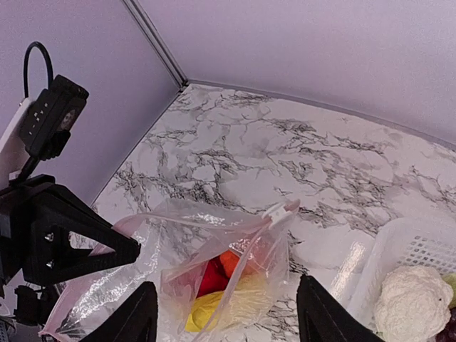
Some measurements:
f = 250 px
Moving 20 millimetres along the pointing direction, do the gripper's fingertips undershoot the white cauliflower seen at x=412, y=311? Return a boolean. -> True
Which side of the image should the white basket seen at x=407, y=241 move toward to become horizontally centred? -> left
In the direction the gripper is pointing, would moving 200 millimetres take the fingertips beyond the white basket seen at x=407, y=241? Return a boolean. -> True
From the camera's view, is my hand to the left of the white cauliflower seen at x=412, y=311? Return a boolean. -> True
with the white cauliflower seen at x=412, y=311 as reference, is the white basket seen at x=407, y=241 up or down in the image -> up
